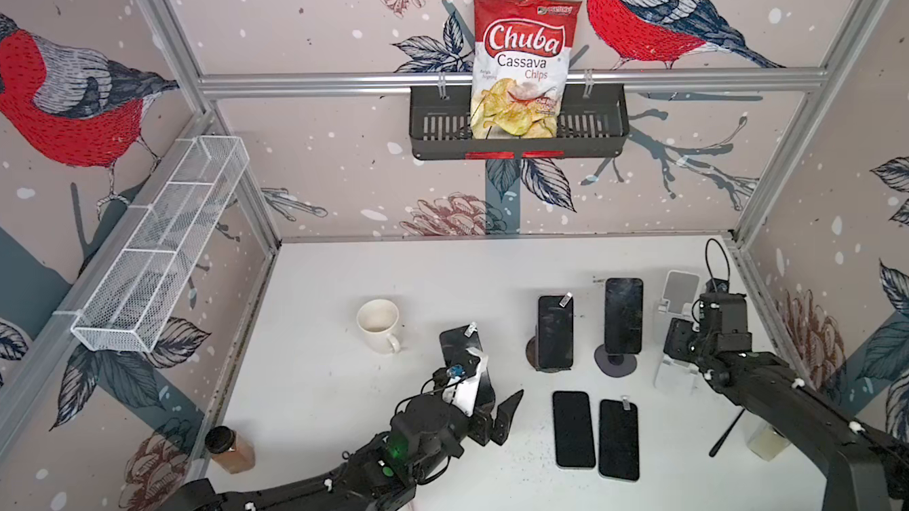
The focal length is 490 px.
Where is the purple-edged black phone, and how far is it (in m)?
(555, 323), 0.957 m
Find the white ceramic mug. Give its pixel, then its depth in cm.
(378, 318), 100.2 cm
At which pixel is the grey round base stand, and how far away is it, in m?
(617, 364), 1.004 m
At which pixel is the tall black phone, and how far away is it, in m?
(623, 324), 0.943 m
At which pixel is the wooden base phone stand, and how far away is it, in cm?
(530, 348), 102.1 cm
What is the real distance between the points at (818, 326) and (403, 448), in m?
0.878
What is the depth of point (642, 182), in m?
1.177
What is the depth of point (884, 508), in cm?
43.2
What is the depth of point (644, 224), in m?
1.264
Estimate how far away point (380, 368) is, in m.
1.004
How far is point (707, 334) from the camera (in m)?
0.731
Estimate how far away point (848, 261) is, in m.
0.919
